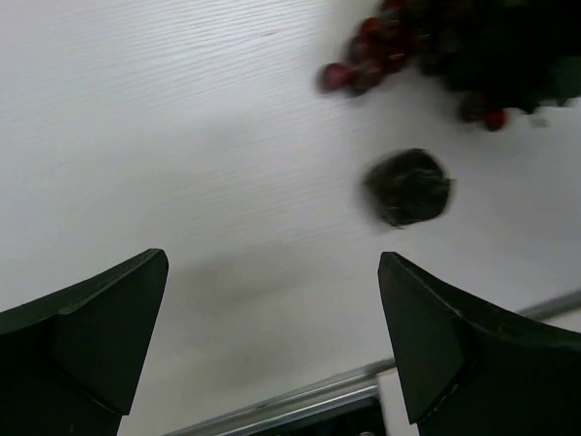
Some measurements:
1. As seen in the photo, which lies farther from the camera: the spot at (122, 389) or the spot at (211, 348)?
The spot at (211, 348).
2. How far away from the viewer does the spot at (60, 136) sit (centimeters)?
27 centimetres.
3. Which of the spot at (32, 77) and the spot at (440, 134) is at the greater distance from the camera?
The spot at (440, 134).
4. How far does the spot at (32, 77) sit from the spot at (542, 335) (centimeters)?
32 centimetres.
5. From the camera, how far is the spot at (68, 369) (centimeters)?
8 centimetres.
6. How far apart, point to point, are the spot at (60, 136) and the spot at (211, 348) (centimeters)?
20 centimetres.
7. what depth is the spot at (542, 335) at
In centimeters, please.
7 centimetres.
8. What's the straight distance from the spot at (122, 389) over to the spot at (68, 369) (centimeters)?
3 centimetres.
